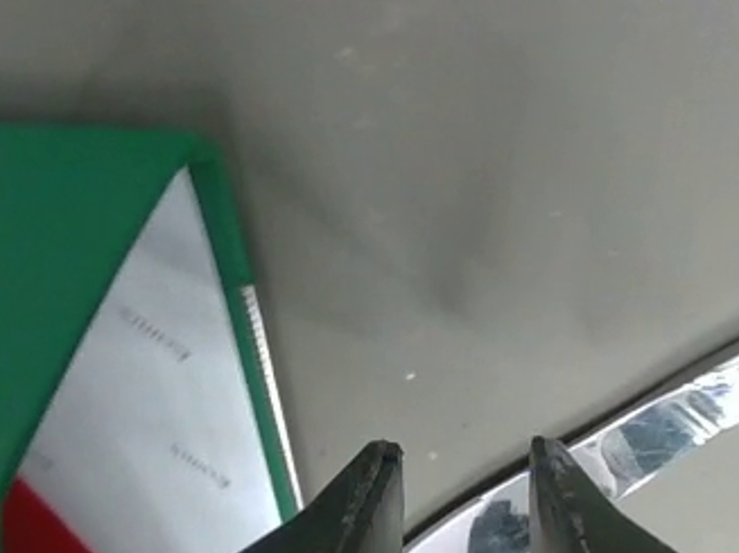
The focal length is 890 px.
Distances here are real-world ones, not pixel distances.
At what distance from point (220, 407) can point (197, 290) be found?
0.026m

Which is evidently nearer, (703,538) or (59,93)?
(59,93)

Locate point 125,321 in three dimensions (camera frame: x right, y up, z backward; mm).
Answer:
(-39, -8, -147)

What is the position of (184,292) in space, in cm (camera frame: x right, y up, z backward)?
(-3.2, -0.3, -16.0)

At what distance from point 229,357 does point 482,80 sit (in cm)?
7.2

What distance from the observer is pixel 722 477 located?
6.82 inches

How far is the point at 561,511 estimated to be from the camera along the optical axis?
10.6cm

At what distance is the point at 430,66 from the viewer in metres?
0.136

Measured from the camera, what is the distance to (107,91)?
0.151 metres

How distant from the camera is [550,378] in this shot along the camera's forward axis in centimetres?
16.7

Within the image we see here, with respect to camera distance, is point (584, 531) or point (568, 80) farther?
point (568, 80)

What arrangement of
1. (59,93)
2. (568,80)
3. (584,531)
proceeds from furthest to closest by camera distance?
(59,93) > (568,80) > (584,531)

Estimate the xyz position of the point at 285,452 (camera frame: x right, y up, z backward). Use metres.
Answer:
(-0.018, -0.038, -0.190)

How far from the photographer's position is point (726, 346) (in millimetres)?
154

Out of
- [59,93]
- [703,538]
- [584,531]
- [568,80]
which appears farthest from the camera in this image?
[703,538]

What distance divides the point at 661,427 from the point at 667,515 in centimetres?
2.8

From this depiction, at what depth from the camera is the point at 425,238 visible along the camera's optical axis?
15.4cm

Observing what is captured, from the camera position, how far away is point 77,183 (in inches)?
5.12

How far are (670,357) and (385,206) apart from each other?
0.195 ft

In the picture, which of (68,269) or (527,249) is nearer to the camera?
(68,269)

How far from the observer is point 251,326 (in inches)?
6.53

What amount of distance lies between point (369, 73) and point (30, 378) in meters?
0.067

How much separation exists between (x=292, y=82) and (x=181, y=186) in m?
0.024
